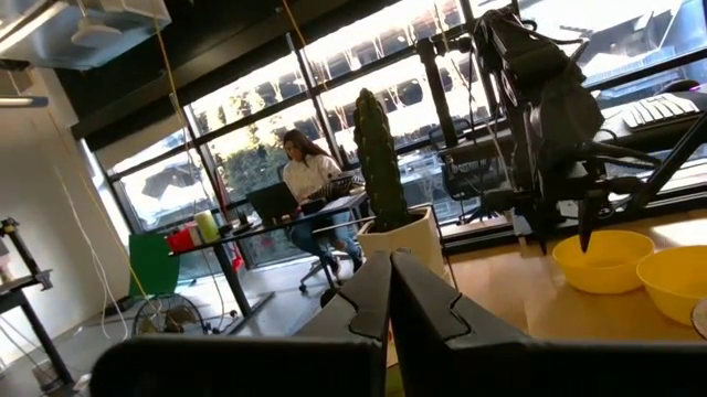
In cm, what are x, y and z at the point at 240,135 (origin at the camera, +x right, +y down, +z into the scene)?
(-121.8, -70.0, 372.7)

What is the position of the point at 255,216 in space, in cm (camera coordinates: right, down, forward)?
(-74.3, 10.8, 262.9)

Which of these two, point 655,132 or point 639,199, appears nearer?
point 639,199

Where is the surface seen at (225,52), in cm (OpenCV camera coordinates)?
(-121.9, -139.5, 330.9)

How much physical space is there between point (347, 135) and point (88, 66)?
2715 mm

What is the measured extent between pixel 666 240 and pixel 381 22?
118.09 inches

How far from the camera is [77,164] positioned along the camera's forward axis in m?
3.988

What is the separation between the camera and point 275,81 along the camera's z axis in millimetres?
3457

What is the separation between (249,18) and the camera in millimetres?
3162

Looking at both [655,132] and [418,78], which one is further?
[418,78]

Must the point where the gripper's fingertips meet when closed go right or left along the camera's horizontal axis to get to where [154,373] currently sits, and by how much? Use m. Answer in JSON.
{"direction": "left", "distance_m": 0.030}

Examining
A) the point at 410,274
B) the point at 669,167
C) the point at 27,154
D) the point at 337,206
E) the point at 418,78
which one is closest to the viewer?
the point at 410,274

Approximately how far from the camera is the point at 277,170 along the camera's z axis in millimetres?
3687

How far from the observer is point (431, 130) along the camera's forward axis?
313.1cm

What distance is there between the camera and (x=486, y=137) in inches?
46.25

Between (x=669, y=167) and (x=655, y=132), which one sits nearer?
(x=669, y=167)

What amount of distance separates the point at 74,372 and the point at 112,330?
0.679 metres

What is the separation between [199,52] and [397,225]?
3509mm

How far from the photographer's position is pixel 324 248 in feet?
9.717

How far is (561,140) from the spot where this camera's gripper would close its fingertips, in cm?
38.9

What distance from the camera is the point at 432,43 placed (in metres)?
1.228

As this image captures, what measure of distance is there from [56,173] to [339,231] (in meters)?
3.267

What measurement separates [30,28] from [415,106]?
312.1cm

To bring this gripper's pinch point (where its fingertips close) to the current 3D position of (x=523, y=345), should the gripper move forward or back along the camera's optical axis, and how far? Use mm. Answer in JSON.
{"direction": "back", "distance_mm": 74}

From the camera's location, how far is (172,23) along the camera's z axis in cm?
338.2

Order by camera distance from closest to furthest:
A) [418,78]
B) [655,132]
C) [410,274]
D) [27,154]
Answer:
[410,274], [655,132], [418,78], [27,154]

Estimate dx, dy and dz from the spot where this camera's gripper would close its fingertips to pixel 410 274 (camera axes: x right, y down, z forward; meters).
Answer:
(0.002, -0.002, -0.026)
